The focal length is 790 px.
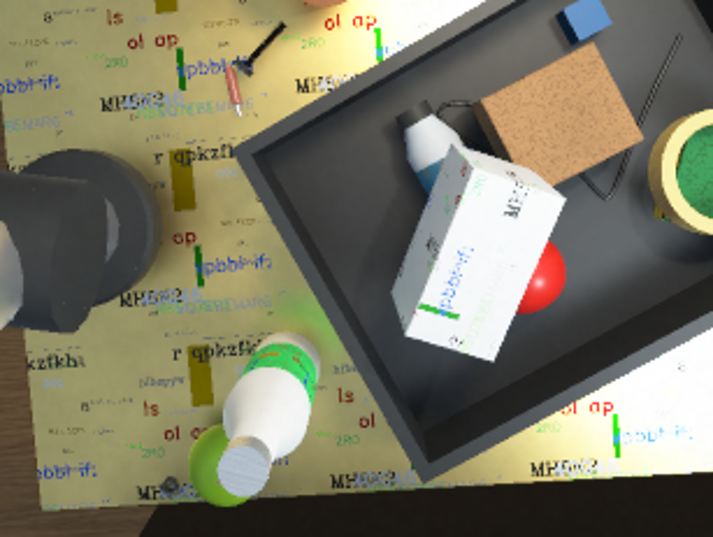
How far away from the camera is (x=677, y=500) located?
1.020 meters

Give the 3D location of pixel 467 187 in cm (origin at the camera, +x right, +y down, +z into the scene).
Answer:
(7.4, -5.5, 52.2)

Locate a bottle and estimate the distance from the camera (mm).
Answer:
(268, 410), 530 mm

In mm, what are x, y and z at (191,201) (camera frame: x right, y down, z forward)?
(-145, -60, 683)

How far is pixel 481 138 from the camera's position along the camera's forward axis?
26.24 inches

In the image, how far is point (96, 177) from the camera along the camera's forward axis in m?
0.646

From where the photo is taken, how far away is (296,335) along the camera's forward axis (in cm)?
68.9

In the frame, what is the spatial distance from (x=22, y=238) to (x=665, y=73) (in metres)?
0.519

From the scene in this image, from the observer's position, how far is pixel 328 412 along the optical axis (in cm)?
70.7

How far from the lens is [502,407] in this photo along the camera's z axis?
0.657 m

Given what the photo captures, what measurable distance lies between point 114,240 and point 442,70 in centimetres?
31.0

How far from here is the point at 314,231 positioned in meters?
0.681

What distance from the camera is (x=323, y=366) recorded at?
0.701 metres
